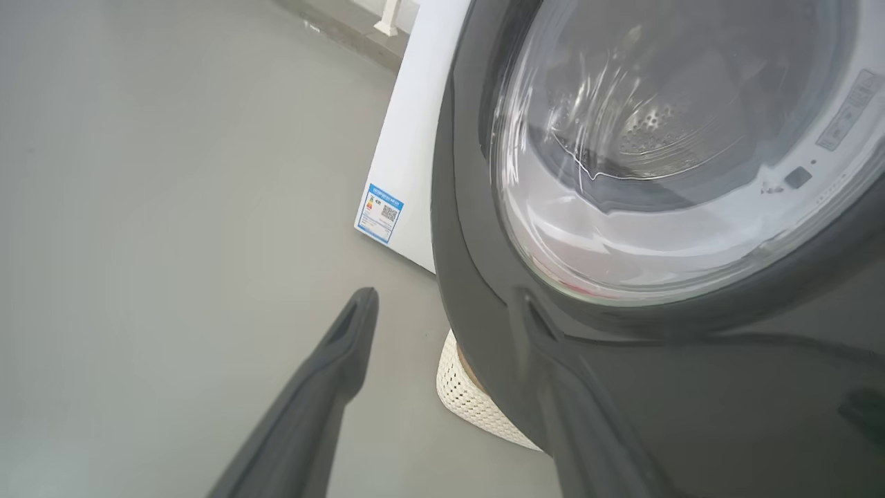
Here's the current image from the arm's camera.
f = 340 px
Input: For the basket and the blue sticker, which is farther from the camera?
A: the basket B: the blue sticker
Output: B
Input: Quick one: is the blue sticker under 30 millimetres wide?
A: No B: Yes
Output: A
Input: Measure the straight-line distance from the basket to the blue sticker.
A: 369 millimetres B: 809 millimetres C: 1773 millimetres
Output: A
